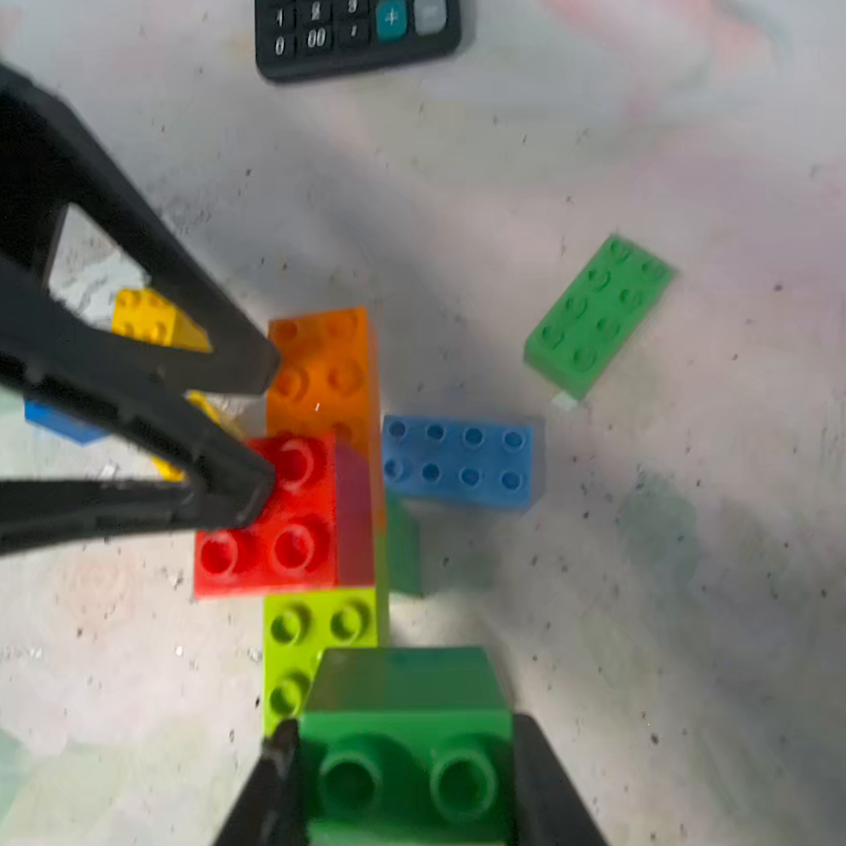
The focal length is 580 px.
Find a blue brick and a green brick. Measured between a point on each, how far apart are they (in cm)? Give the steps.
Blue brick: pixel (449, 460), depth: about 24.3 cm
Green brick: pixel (614, 292), depth: about 25.4 cm
Gap in the image plane: about 10.0 cm
Depth gap = 25.4 - 24.3 = 1.1 cm
Total distance = sqrt(gap in the image plane^2 + depth gap^2) = sqrt(10.0^2 + 1.1^2) = 10.1 cm
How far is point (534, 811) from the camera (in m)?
0.074
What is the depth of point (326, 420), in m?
0.163
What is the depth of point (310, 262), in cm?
30.8
